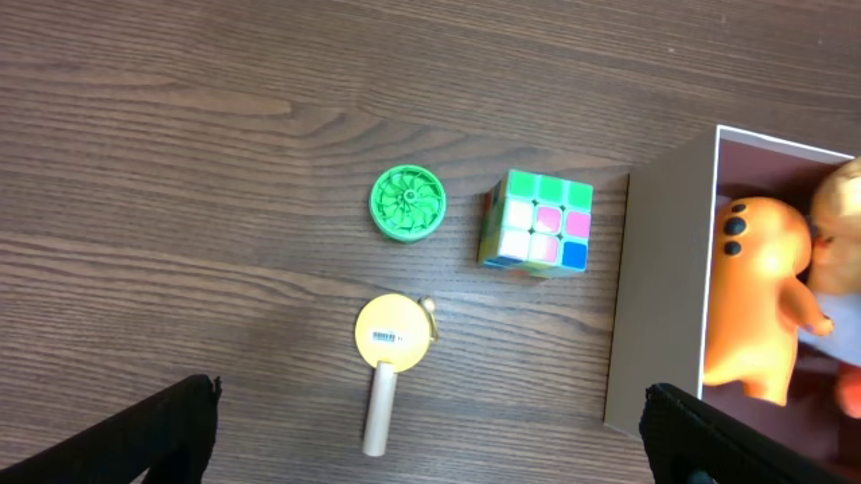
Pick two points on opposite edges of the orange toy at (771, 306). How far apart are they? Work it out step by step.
Actual size ≈ 12.9 cm
Endpoints: (764, 400), (779, 202)
Apparent size = √((779 − 764)² + (400 − 202)²) = 199 px
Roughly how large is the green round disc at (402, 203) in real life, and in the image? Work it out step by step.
Actual size ≈ 5.1 cm
Endpoints: (369, 203), (445, 203)
Apparent size = 445 − 369 = 76 px
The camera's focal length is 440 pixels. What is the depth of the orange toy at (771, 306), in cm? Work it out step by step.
Depth = focal length × actual size / apparent size = 440 × 12.9 / 199 = 28.5 cm
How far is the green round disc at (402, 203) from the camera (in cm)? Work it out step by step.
Depth = focal length × actual size / apparent size = 440 × 5.1 / 76 = 29.5 cm
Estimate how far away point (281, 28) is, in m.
0.33
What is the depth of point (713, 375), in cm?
27.0
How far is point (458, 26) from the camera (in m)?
0.35
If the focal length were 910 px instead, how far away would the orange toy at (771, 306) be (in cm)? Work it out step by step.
Depth = focal length × actual size / apparent size = 910 × 12.9 / 199 = 59.0 cm
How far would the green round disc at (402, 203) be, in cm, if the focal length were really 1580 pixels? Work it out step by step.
Depth = focal length × actual size / apparent size = 1580 × 5.1 / 76 = 106.0 cm
